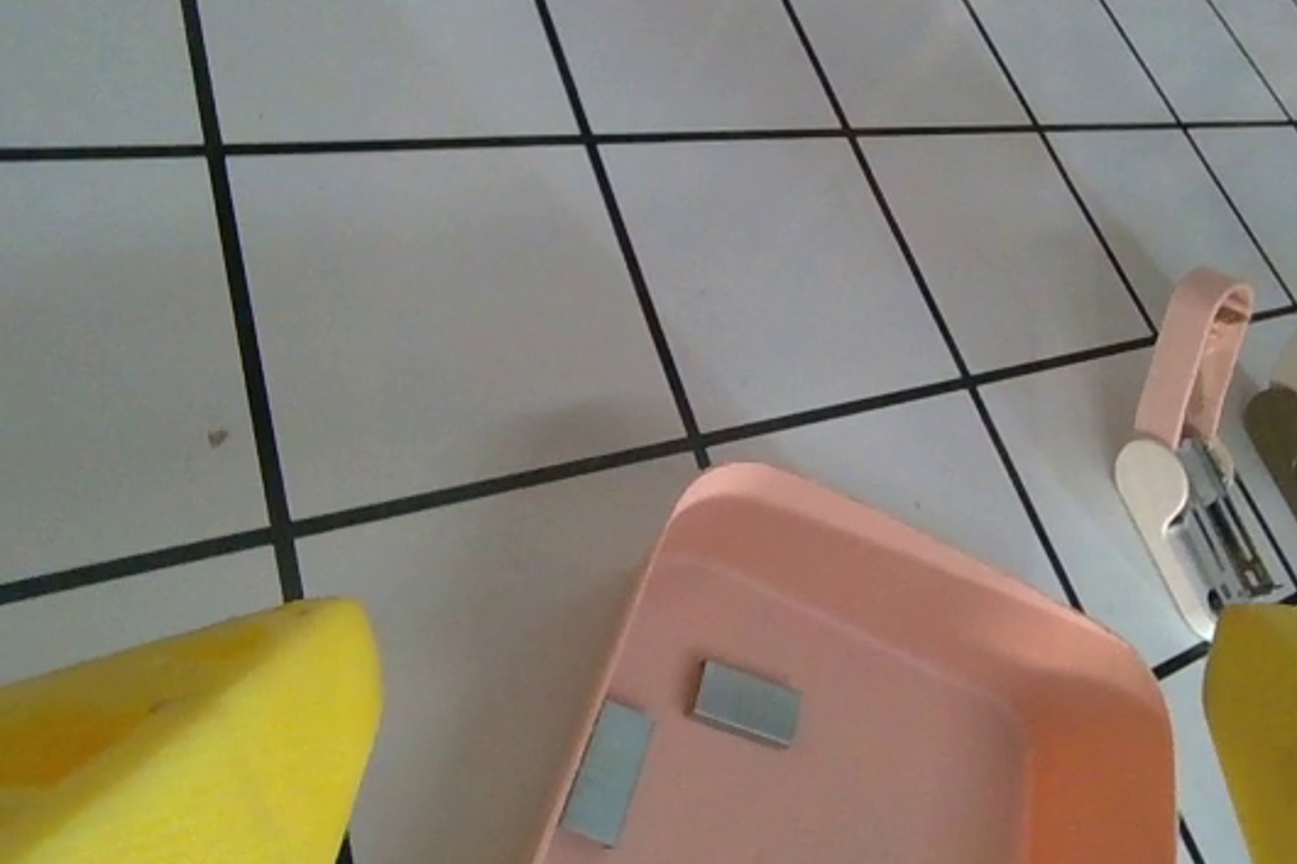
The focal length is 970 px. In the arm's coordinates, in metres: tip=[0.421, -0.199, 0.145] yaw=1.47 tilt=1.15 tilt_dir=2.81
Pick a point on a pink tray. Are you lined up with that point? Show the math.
Pink tray: pixel (982, 737)
Going straight down, the gripper lands at: (489, 826)
Gap right in the image: about 0.121 m
Gap up in the image: about 0.027 m
Image right, in the arm's axes = (cos(yaw), sin(yaw)) = (cos(1.47), sin(1.47)) = (0.101, 0.995)
Image up, in the arm's axes = (-sin(yaw), cos(yaw)) = (-0.995, 0.101)
Move = gap right * image right + gap up * image up = 0.121 * (0.101, 0.995) + 0.027 * (-0.995, 0.101) = (-0.015, 0.123) m
New position = tip + move = (0.421, -0.199) + (-0.015, 0.123) = (0.406, -0.076) m
Length of the move = sqrt((-0.015)^2 + 0.123^2) = 0.124 m
Lined up (within 0.02 m)? 0.124 >= 0.02, so no
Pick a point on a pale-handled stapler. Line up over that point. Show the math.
Pale-handled stapler: pixel (1170, 468)
Going straight down, the gripper lands at: (489, 826)
Gap right in the image: about 0.185 m
Gap up in the image: about 0.105 m
Image right, in the arm's axes = (cos(yaw), sin(yaw)) = (cos(1.47), sin(1.47)) = (0.101, 0.995)
Image up, in the arm's axes = (-sin(yaw), cos(yaw)) = (-0.995, 0.101)
Move = gap right * image right + gap up * image up = 0.185 * (0.101, 0.995) + 0.105 * (-0.995, 0.101) = (-0.086, 0.195) m
New position = tip + move = (0.421, -0.199) + (-0.086, 0.195) = (0.335, -0.004) m
Length of the move = sqrt((-0.086)^2 + 0.195^2) = 0.213 m
Already lined up (within 0.02 m)? 0.213 >= 0.02, so no
